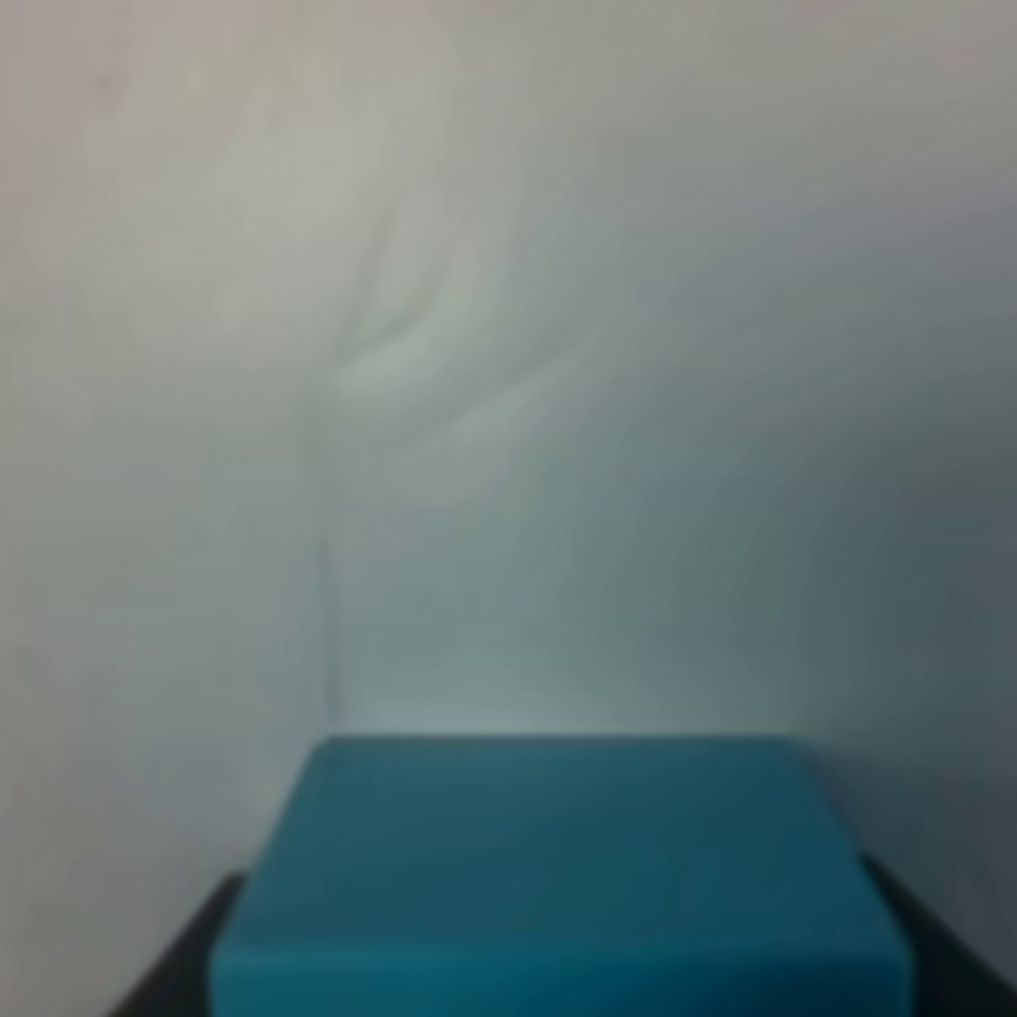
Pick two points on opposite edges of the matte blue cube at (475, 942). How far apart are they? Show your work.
Physical span: about 4.4 cm
Edge pixels: (220, 942), (901, 942)
Span in pixels = 901 - 220 = 681 px
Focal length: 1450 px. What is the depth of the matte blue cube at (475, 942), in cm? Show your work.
Depth = focal length * physical span / span in pixels = 1450 * 4.4 / 681 = 9.4 cm
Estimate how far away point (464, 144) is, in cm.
10.7
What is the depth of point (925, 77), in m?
0.11
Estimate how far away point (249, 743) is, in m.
0.12
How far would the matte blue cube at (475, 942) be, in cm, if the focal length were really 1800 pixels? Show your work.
Depth = focal length * physical span / span in pixels = 1800 * 4.4 / 681 = 11.6 cm
